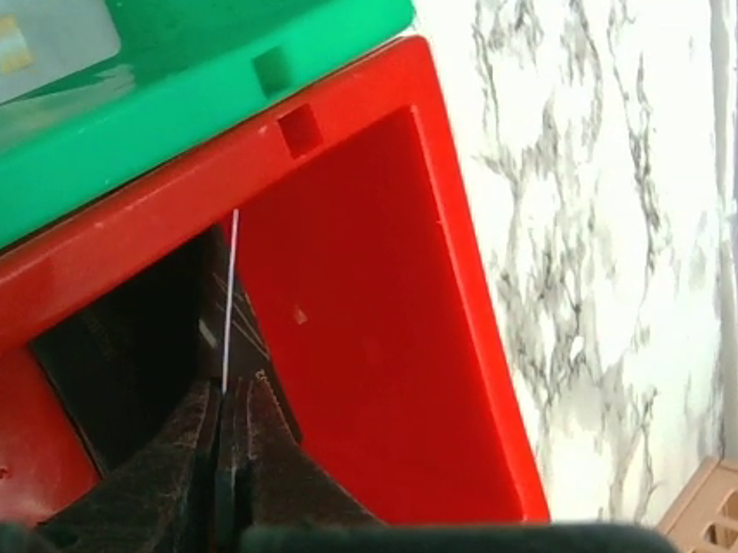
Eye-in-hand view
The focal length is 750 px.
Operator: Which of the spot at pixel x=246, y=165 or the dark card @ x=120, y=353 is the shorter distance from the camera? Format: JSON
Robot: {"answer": "spot at pixel x=246, y=165"}
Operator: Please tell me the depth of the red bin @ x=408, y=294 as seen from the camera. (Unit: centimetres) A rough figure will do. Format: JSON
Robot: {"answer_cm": 16}
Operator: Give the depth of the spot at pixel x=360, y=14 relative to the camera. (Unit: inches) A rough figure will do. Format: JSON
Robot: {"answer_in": 5}
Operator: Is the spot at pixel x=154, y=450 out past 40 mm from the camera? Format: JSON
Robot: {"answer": true}
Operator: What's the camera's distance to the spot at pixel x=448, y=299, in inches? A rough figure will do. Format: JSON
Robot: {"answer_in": 6}
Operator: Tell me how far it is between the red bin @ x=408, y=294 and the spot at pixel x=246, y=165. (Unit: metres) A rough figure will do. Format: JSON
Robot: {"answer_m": 0.06}
